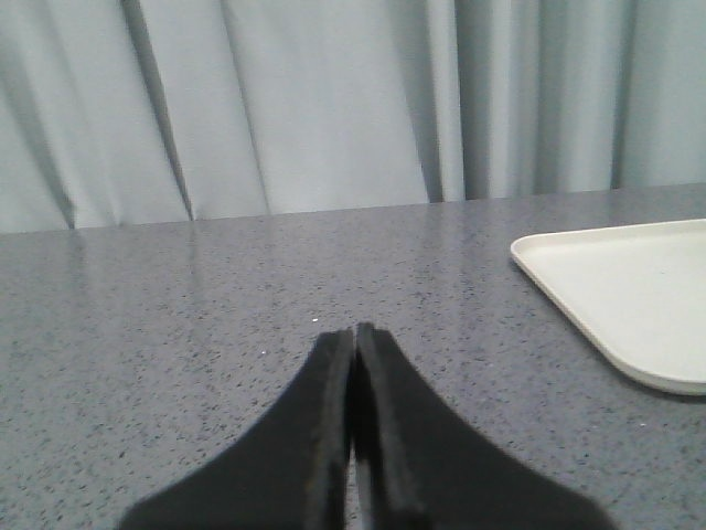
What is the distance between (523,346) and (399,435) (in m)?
0.266

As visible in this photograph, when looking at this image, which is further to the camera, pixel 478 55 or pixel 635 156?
pixel 635 156

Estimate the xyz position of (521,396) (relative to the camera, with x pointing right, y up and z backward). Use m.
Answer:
(0.085, -0.079, -0.276)

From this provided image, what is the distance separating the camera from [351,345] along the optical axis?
11.4 cm

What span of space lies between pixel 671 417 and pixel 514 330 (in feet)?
0.333

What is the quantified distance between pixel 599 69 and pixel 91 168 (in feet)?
1.863

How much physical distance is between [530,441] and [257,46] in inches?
18.90

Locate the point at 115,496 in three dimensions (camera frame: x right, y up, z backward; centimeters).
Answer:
(-10.1, -10.9, -23.2)

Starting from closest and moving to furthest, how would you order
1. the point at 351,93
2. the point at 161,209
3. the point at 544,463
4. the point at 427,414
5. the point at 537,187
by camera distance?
1. the point at 427,414
2. the point at 544,463
3. the point at 351,93
4. the point at 161,209
5. the point at 537,187

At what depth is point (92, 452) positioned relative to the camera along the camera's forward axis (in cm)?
26.0

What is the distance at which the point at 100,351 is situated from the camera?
0.352 metres

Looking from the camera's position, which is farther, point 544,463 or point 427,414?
point 544,463

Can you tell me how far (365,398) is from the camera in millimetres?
99

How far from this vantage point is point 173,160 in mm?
611

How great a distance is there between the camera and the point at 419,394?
8.8 centimetres

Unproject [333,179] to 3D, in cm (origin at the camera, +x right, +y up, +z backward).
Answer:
(-2.3, 7.0, -62.2)

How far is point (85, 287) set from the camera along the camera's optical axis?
459 millimetres

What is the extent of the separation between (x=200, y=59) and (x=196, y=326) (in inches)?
12.27

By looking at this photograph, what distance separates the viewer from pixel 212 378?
31.3 cm

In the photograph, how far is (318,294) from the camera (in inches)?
16.17

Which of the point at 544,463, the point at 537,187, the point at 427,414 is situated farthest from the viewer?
the point at 537,187

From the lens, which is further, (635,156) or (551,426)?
(635,156)
